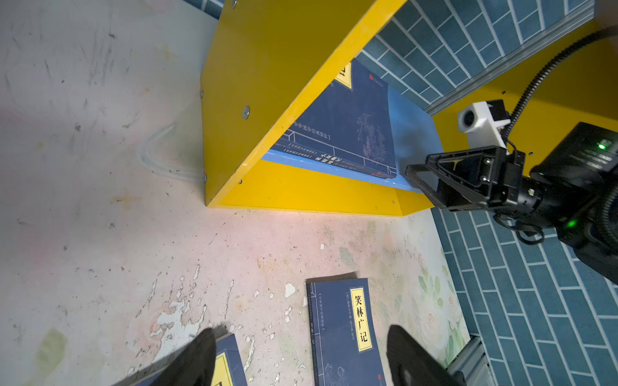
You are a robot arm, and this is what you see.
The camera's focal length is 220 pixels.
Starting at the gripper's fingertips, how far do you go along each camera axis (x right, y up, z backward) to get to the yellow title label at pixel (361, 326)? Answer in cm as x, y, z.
(10.6, -13.4, -27.9)
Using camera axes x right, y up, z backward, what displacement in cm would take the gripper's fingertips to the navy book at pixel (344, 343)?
(7.0, -14.5, -24.9)
